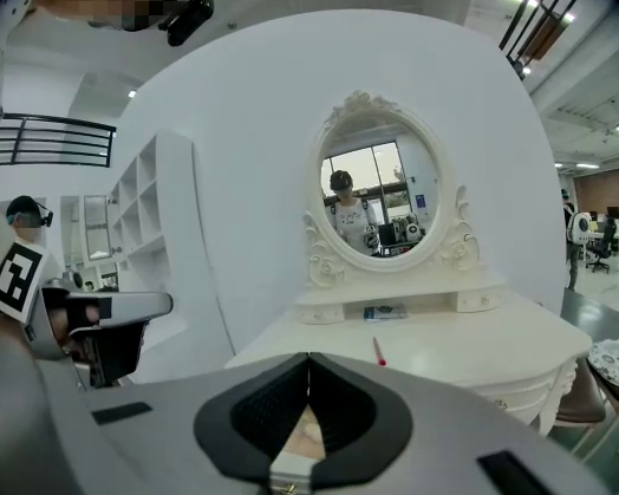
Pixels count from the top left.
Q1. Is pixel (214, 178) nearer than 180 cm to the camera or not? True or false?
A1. true

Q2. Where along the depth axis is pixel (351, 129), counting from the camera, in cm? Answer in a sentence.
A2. In this image, the depth of pixel (351, 129) is roughly 65.7 cm.

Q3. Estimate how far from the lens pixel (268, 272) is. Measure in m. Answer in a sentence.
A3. Measured from the camera, pixel (268, 272) is 0.860 m away.

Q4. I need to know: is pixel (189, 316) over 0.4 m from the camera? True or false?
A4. true

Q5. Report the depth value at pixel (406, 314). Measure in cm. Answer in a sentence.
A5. Pixel (406, 314) has a depth from the camera of 54.1 cm.

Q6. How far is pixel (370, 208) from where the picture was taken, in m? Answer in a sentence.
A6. Seen from the camera, pixel (370, 208) lies at a depth of 0.677 m.

